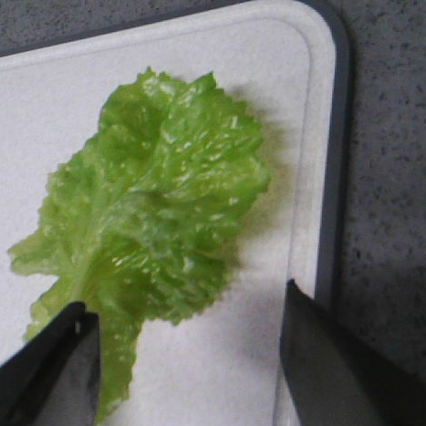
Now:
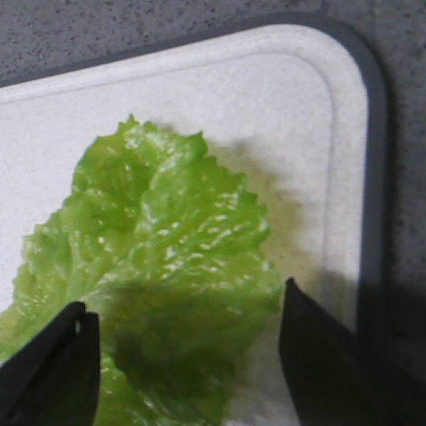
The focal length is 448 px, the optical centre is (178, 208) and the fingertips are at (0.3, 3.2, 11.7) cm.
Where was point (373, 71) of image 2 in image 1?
[341, 32]
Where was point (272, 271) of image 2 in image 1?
[262, 168]
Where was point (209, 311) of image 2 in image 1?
[212, 204]
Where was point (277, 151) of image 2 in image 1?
[267, 93]
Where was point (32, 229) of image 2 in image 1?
[55, 168]
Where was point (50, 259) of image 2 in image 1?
[74, 188]
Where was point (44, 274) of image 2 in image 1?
[68, 201]
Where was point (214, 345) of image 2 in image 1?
[219, 226]
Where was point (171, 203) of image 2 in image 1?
[186, 127]
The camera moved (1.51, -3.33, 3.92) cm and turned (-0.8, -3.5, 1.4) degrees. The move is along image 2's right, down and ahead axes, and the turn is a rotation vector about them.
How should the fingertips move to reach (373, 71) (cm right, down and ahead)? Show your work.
Same point in image 1: (341, 32)
Lens distortion: small
Without the rotation = (341, 32) rotated by (0.8, 3.5, -1.4) degrees = (369, 16)
Disparity in y = 16 − 71 = -55 px
Pixels from centre = 16 − 208 = -192 px
Depth = (focal length × move down − pixels from centre × move ahead) / disparity = (448 × (-3.33) − (-192) × 3.92) / (-55) = (-1491.84 − (-752.64)) / (-55) = -739.2 / (-55) = 13.4 cm
Right of the camera = (x − centre x) × depth / focal length = (373 − 178) × 13.4 / 448 = 5.8 cm
Down from the camera = (y − centre y) × depth / focal length = (71 − 208) × 13.4 / 448 = -4.1 cm
Offset = (right, down, depth) − fingertips = (5.8, -4.1, 13.4) − (0.3, 3.2, 11.7) = (5.5, -7.3, 1.7) cm
Between the fingers? no
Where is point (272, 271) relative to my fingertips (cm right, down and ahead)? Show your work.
Same point in image 1: (262, 168)
Lens distortion: small
Without the rotation = (262, 168) rotated by (0.8, 3.5, -1.4) degrees = (290, 159)
Disparity in y = 159 − 271 = -112 px
Pixels from centre = 159 − 208 = -49 px
Depth = (focal length × move down − pixels from centre × move ahead) / disparity = (448 × (-3.33) − (-49) × 3.92) / (-112) = (-1491.84 − (-192.08)) / (-112) = -1299.76 / (-112) = 11.6 cm
Right of the camera = (x − centre x) × depth / focal length = (272 − 178) × 11.6 / 448 = 2.4 cm
Down from the camera = (y − centre y) × depth / focal length = (271 − 208) × 11.6 / 448 = 1.6 cm
Offset = (right, down, depth) − fingertips = (2.4, 1.6, 11.6) − (0.3, 3.2, 11.7) = (2.1, -1.6, -0.1) cm
Between the fingers? maybe
